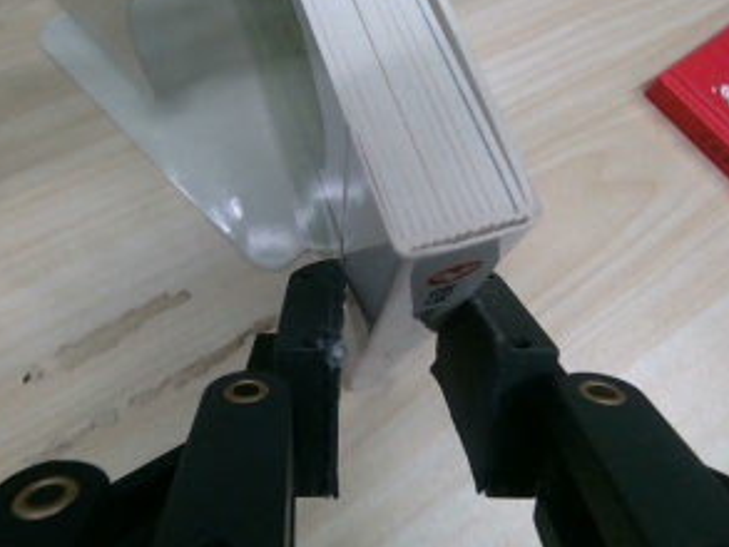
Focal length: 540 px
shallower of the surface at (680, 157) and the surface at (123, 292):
The surface at (123, 292)
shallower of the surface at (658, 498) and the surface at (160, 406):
The surface at (658, 498)
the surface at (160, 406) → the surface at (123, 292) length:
4.0 centimeters
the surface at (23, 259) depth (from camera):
17.3 centimeters
